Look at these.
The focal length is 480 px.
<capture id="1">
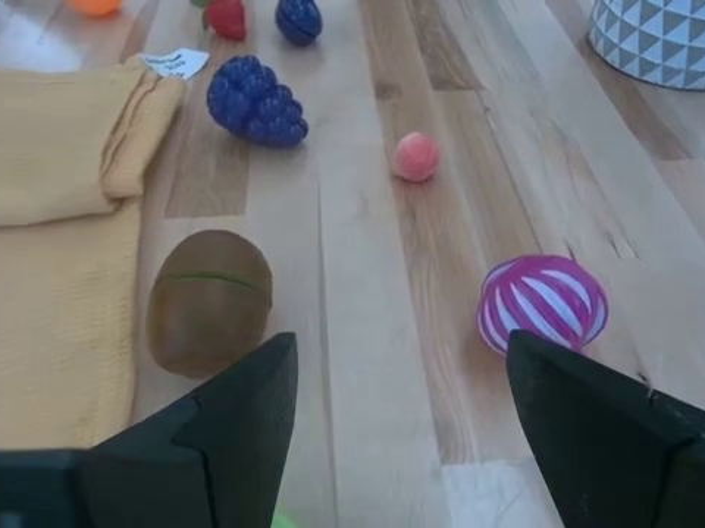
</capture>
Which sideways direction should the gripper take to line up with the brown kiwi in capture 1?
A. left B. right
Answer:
A. left
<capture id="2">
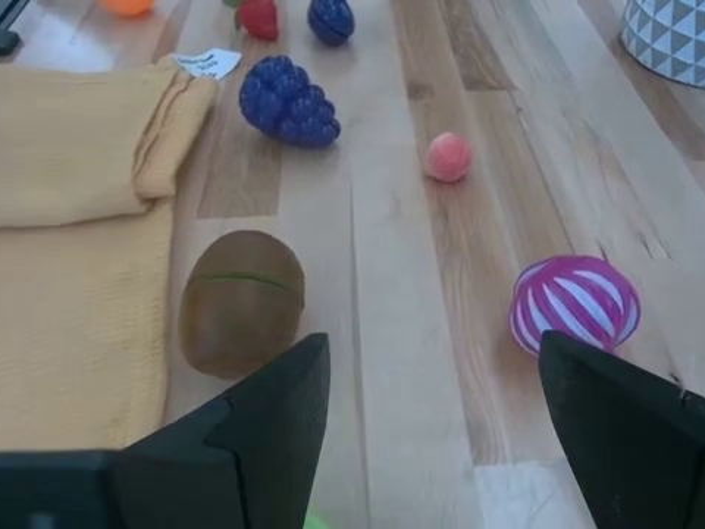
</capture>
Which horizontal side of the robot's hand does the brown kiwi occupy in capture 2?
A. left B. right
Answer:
A. left
